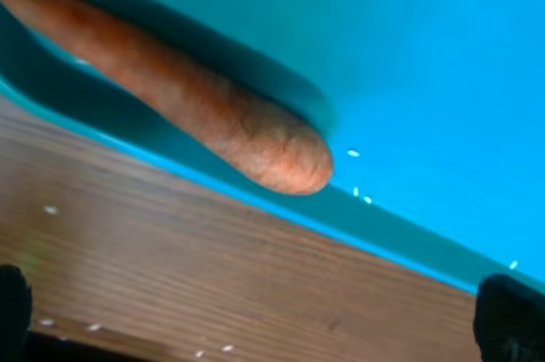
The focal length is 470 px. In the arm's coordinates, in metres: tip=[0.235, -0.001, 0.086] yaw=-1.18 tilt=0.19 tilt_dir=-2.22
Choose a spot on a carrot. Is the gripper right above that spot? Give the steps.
Carrot: at (241, 125)
Where the gripper would land: (230, 89)
Offset right in the picture ≈ 0.003 m
Offset up in the picture ≈ -0.010 m
Picture right, in the arm's axes = (cos(yaw), sin(yaw)) = (cos(-1.18), sin(-1.18)) = (0.381, -0.925)
Picture up, in the arm's axes = (-sin(yaw), cos(yaw)) = (0.925, 0.381)
Move = offset right · picture right + offset up · picture up = 0.003 · (0.381, -0.925) + (-0.010) · (0.925, 0.381) = (-0.008, -0.007) m
Goal = tip + move = (0.235, -0.001) + (-0.008, -0.007) = (0.227, -0.008) m
Distance to move = √((-0.008)² + (-0.007)²) = 0.011 m
Lined up (within 0.02 m)? 0.011 < 0.02, so yes
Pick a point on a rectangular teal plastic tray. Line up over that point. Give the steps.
Rectangular teal plastic tray: at (460, 6)
Where the gripper would land: (230, 89)
Offset right in the picture ≈ 0.080 m
Offset up in the picture ≈ 0.022 m
Picture right, in the arm's axes = (cos(yaw), sin(yaw)) = (cos(-1.18), sin(-1.18)) = (0.381, -0.925)
Picture up, in the arm's axes = (-sin(yaw), cos(yaw)) = (0.925, 0.381)
Move = offset right · picture right + offset up · picture up = 0.080 · (0.381, -0.925) + 0.022 · (0.925, 0.381) = (0.051, -0.066) m
Goal = tip + move = (0.235, -0.001) + (0.051, -0.066) = (0.286, -0.067) m
Distance to move = √(0.051² + (-0.066)²) = 0.083 m
Lined up before the move (within 0.02 m)? 0.083 ≥ 0.02, so no
